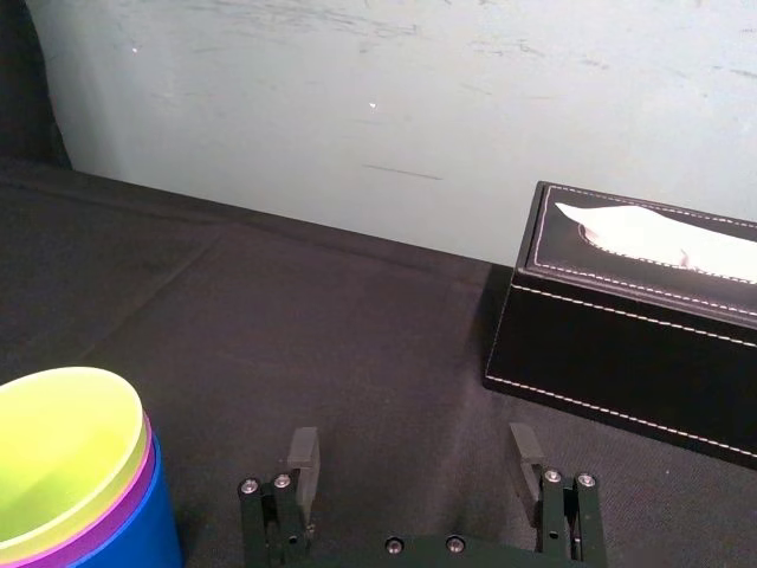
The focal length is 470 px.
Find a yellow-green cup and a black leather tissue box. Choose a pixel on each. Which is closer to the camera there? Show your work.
Yellow-green cup: at (72, 420), depth ~ 18.0 cm
Black leather tissue box: at (627, 330), depth ~ 24.4 cm
Comparison: 18.0 < 24.4
Closer to the camera: yellow-green cup
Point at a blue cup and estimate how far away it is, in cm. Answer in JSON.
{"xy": [146, 543], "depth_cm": 16.2}
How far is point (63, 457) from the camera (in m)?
0.182
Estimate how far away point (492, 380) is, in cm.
30.0
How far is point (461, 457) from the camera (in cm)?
26.6
